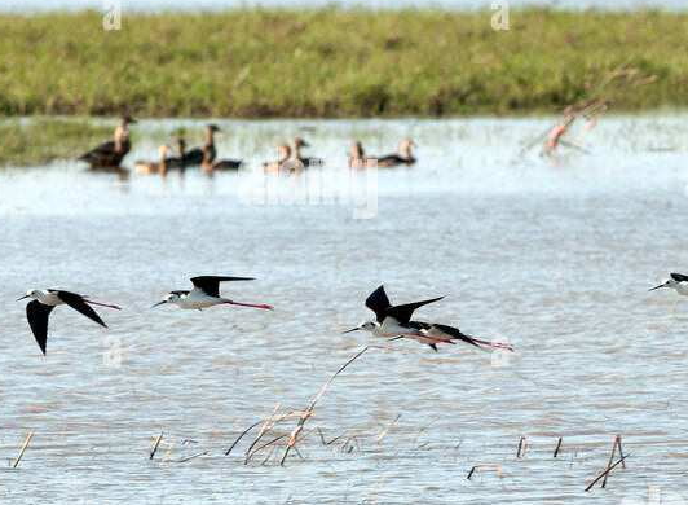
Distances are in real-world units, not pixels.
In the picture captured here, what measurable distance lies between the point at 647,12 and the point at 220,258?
11071 millimetres

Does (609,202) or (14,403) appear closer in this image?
(14,403)

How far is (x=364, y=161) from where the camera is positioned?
1936 centimetres

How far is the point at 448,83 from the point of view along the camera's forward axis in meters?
23.1

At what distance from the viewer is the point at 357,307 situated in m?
14.5

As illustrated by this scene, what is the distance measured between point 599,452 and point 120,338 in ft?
11.4

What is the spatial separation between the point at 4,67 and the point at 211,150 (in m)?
4.36

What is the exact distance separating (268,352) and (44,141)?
7.85m

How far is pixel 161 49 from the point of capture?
23879 mm

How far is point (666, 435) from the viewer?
11.5 meters

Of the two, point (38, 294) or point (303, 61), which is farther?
point (303, 61)

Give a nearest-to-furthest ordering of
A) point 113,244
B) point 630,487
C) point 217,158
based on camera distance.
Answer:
point 630,487 → point 113,244 → point 217,158

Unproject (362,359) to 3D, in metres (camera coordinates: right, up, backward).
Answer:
(0.10, -0.55, -13.25)

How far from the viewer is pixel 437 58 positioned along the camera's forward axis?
23.7 meters

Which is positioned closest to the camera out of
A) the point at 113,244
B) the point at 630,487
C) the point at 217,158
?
the point at 630,487

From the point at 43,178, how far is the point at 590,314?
6.43 m

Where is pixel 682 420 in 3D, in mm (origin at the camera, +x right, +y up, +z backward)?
(1566, -776, -11862)

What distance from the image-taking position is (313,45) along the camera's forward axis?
24134 mm

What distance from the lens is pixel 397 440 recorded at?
11.6 metres

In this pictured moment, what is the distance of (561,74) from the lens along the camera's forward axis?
23354 millimetres

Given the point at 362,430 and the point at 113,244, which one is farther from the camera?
the point at 113,244

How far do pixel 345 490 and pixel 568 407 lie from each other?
70.9 inches

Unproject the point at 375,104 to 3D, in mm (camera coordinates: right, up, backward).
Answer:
(281, 1315, -22690)
